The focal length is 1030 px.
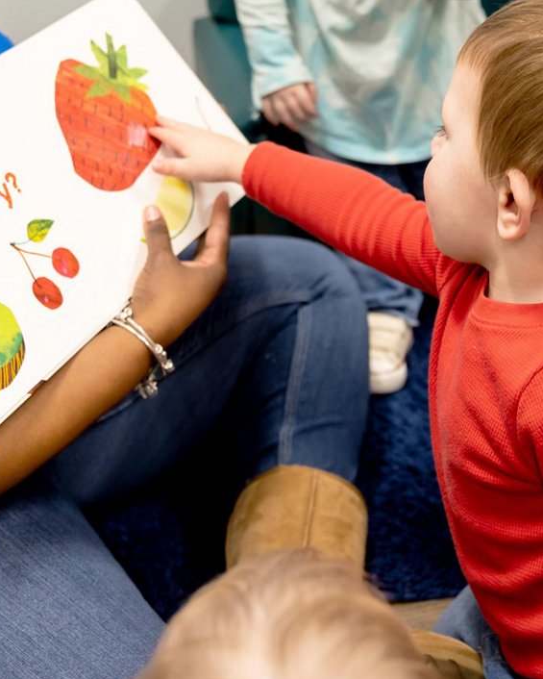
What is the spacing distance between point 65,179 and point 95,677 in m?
0.45

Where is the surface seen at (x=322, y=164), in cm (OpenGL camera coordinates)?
(5, 18, -105)

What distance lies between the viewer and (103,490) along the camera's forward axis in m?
1.18

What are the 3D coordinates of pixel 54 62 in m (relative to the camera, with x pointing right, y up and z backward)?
(-0.21, 0.27, -0.98)

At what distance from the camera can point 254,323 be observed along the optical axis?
1.21 m

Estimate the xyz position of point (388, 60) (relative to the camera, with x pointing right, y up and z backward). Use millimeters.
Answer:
(176, 419, -1533)

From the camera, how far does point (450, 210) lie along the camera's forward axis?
823mm

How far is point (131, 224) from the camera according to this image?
1.01 metres

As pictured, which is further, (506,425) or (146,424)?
(146,424)

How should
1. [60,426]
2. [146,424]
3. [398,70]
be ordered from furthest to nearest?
1. [398,70]
2. [146,424]
3. [60,426]

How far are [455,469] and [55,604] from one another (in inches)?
14.8

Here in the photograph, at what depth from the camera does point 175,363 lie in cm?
116

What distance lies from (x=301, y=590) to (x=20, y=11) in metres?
1.47

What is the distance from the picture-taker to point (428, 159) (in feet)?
5.39

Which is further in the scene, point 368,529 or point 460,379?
point 368,529

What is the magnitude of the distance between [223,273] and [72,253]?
0.58 ft

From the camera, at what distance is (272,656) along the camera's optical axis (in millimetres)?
529

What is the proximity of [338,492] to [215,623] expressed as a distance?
2.12 ft

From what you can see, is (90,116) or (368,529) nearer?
(90,116)

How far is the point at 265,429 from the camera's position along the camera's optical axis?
123 cm

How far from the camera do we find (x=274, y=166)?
3.41 feet

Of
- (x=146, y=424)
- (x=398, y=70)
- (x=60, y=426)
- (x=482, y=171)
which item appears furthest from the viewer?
(x=398, y=70)

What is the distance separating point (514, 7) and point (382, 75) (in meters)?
0.76
